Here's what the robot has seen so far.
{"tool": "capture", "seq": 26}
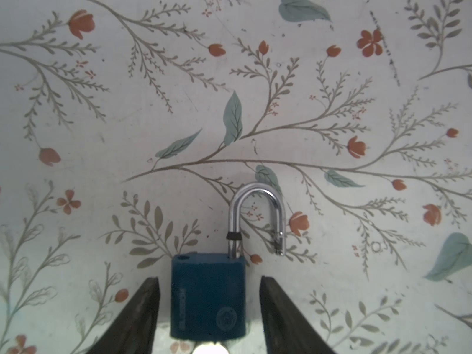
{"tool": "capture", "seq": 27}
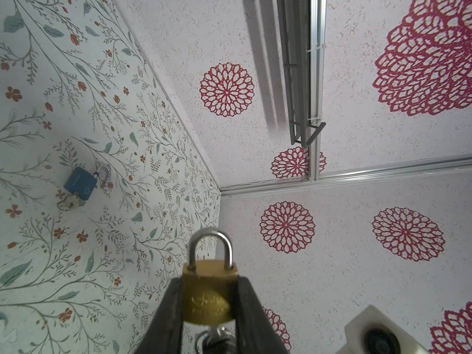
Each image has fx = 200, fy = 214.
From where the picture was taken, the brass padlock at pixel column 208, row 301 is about 8 centimeters away.
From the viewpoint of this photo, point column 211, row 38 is 51 centimeters away.
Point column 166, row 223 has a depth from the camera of 49 centimeters.
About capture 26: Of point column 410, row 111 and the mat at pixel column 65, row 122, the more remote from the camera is point column 410, row 111.
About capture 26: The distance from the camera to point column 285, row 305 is 8 centimeters.
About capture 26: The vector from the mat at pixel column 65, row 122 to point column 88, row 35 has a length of 5 centimeters.
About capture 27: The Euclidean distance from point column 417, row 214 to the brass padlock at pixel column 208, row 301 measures 88 centimeters.
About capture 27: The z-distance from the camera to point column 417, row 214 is 72 centimeters.
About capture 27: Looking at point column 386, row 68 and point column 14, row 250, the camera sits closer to point column 14, row 250.
